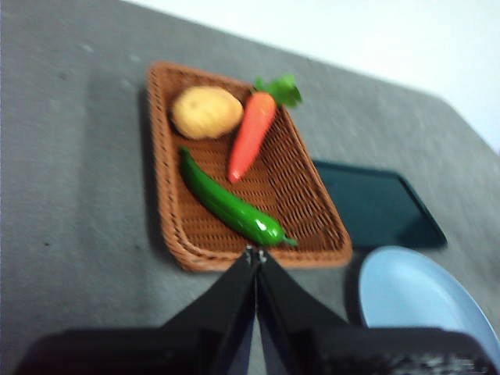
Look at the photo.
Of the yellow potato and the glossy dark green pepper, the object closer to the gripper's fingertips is the glossy dark green pepper.
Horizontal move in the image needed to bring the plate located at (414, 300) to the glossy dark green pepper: left.
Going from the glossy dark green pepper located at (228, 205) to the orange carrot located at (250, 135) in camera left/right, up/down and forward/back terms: 21 mm to the right, 83 mm up and 79 mm forward.
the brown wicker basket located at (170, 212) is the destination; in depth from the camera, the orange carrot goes closer
